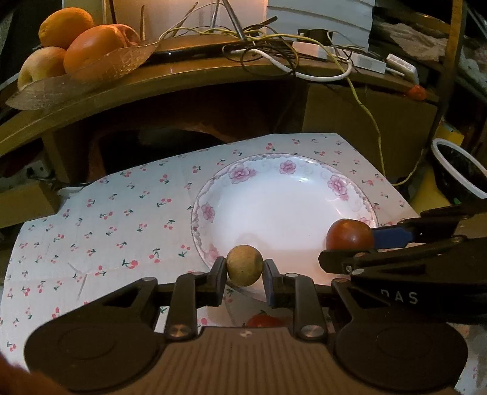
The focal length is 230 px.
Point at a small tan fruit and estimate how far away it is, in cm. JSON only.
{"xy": [244, 269], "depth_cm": 13.8}
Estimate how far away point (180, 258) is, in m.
0.21
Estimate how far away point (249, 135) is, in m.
0.40
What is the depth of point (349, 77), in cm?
31.5
